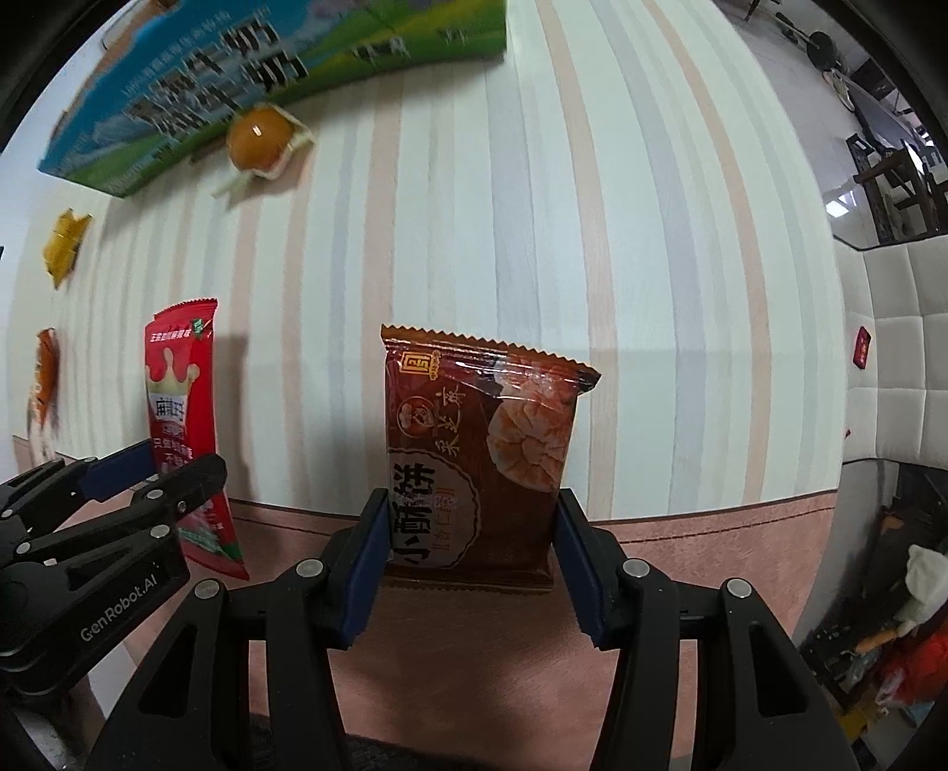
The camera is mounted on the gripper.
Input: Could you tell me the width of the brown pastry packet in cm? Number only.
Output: 5.6
